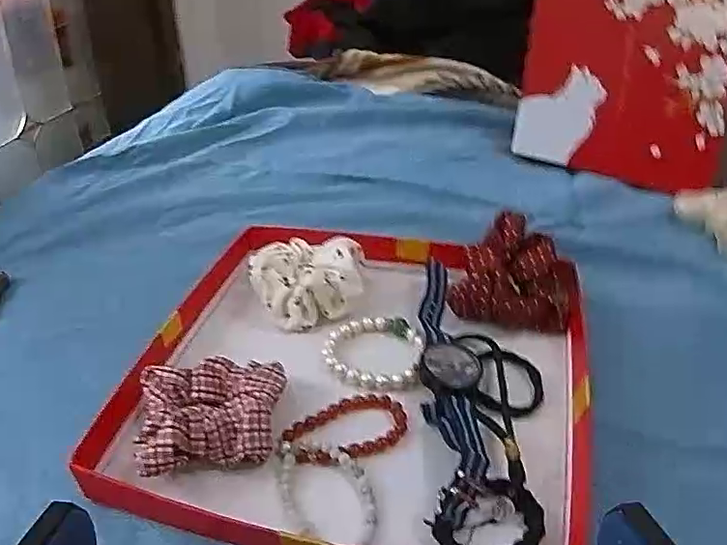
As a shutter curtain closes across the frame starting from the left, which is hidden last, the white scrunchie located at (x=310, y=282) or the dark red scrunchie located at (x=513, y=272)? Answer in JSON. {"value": "the dark red scrunchie"}
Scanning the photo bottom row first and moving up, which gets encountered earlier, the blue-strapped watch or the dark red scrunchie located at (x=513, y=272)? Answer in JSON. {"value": "the blue-strapped watch"}
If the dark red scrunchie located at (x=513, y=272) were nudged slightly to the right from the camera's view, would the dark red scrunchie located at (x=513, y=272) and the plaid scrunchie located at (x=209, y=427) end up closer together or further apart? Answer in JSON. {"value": "further apart"}
